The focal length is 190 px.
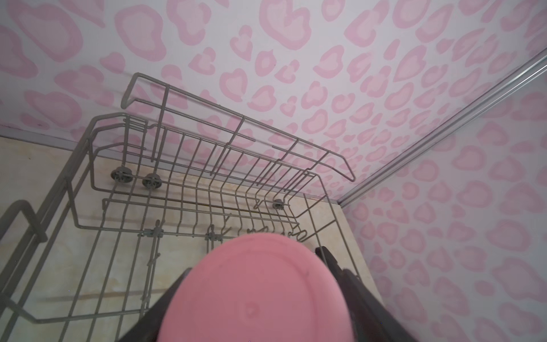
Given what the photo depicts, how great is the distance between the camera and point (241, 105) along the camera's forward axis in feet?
1.385

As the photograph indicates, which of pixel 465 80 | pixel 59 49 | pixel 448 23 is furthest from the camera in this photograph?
pixel 465 80

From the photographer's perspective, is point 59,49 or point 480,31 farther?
point 480,31

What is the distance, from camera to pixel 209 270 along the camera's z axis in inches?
2.94

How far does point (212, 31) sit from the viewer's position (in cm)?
31.5

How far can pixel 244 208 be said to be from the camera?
514mm

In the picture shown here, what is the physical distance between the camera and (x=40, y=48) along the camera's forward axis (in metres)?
0.283

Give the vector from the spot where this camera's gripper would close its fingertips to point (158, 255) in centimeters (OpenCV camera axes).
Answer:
(-18.8, 8.7, 24.2)

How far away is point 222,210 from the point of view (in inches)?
18.61

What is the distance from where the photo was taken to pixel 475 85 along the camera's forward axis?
51.0cm

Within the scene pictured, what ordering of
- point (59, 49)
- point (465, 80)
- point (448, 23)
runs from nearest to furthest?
point (59, 49), point (448, 23), point (465, 80)

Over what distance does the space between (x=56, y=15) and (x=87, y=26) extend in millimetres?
32

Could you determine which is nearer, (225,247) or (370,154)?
(225,247)

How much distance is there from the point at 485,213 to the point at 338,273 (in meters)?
0.428

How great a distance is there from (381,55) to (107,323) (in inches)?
25.59

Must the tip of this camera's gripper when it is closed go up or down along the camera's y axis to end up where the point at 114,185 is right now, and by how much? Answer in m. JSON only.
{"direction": "up", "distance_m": 0.027}

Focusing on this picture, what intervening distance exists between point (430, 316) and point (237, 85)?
0.804 metres

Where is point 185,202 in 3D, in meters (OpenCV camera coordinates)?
(-0.177, 0.064, 0.418)

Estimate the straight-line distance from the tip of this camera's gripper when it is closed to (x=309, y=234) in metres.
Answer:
0.545

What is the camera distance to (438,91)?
1.651 feet

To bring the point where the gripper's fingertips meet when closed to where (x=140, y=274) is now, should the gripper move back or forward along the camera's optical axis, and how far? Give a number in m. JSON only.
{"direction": "forward", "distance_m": 0.223}

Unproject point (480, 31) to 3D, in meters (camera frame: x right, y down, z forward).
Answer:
(0.458, -0.277, 0.408)

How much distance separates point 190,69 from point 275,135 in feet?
0.797

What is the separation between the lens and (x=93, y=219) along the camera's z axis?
327 millimetres

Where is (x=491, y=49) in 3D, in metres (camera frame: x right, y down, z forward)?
(0.522, -0.262, 0.442)

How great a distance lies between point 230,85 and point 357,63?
274 millimetres

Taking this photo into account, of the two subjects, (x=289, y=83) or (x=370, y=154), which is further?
(x=370, y=154)
